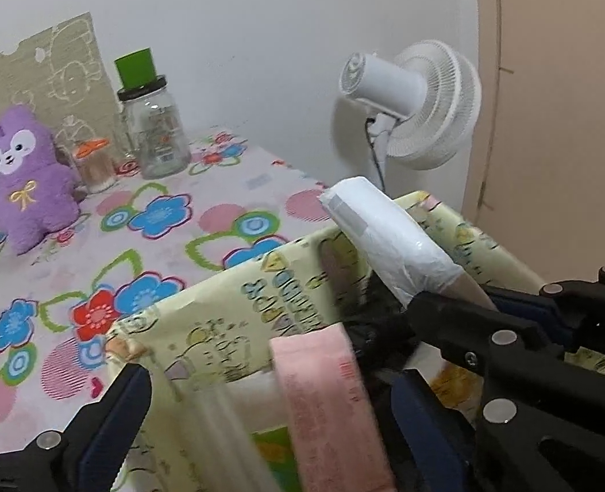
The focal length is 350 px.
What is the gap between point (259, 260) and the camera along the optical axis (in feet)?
0.565

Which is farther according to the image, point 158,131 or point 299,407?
point 158,131

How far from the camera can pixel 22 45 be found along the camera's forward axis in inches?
13.91

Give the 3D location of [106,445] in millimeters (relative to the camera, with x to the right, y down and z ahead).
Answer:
(-48, 49, 68)

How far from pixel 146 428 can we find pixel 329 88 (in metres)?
0.775

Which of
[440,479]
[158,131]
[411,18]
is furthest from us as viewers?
[411,18]

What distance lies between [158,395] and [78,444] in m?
0.095

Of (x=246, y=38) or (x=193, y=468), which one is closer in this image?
(x=193, y=468)

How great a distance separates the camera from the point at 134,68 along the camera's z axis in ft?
1.274

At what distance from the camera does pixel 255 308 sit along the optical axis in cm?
17.8

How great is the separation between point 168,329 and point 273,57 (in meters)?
0.635

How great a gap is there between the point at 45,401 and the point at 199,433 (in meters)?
0.189

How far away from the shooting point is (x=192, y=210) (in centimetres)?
40.1

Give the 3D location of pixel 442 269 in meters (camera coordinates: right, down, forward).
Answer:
(0.049, 0.008, 0.115)

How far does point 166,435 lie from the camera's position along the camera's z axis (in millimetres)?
131

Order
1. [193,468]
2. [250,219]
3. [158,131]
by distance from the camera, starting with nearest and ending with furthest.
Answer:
[193,468] < [250,219] < [158,131]

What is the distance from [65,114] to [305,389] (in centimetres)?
57.1

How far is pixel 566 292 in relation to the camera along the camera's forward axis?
0.279 feet

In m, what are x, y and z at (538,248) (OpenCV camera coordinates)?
(0.850, -0.010, 1.065)

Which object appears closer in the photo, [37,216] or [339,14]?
[37,216]

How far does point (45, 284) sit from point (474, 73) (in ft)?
2.576

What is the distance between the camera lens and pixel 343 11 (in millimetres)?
658

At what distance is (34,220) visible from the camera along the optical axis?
382 mm
